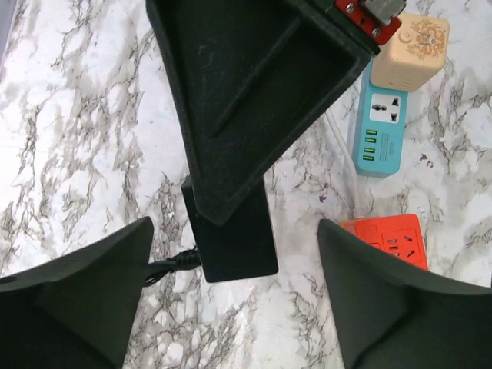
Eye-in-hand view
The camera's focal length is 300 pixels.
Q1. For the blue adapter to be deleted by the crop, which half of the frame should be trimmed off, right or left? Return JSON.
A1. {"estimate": "right"}

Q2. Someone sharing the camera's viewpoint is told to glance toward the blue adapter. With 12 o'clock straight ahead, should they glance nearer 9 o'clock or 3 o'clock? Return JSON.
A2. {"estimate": "3 o'clock"}

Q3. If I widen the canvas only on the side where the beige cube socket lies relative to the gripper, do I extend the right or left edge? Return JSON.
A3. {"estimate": "right"}

